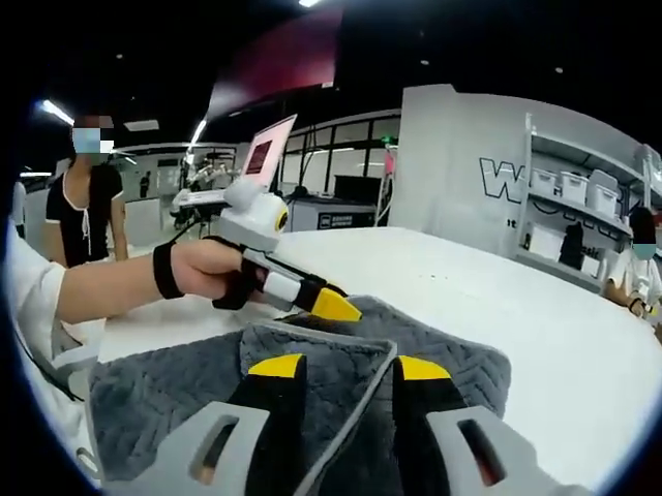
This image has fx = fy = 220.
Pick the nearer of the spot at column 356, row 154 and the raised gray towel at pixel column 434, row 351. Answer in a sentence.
Of the spot at column 356, row 154 and the raised gray towel at pixel column 434, row 351, the lower depth value goes to the raised gray towel at pixel column 434, row 351.

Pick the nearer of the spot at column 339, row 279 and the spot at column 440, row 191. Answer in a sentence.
Of the spot at column 339, row 279 and the spot at column 440, row 191, the lower depth value goes to the spot at column 339, row 279.

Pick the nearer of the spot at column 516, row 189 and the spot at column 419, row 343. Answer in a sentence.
Of the spot at column 516, row 189 and the spot at column 419, row 343, the lower depth value goes to the spot at column 419, row 343.

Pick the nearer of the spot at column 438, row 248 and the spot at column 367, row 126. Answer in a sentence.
Of the spot at column 438, row 248 and the spot at column 367, row 126, the lower depth value goes to the spot at column 438, row 248.

